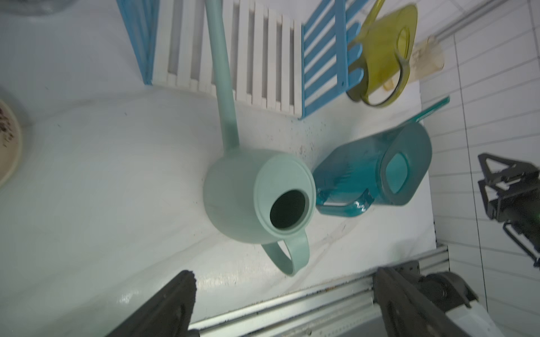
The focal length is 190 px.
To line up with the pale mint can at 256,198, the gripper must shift left.
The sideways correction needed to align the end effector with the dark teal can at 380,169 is 15.1 cm right.
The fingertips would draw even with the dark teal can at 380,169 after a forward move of 18.3 cm.
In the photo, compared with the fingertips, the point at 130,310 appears lower.
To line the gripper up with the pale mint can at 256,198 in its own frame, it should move 2.0 cm left and 2.3 cm down.
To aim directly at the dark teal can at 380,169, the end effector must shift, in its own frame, down.
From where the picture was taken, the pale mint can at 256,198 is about 18.9 cm away.
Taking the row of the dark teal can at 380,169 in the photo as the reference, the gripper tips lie below it.
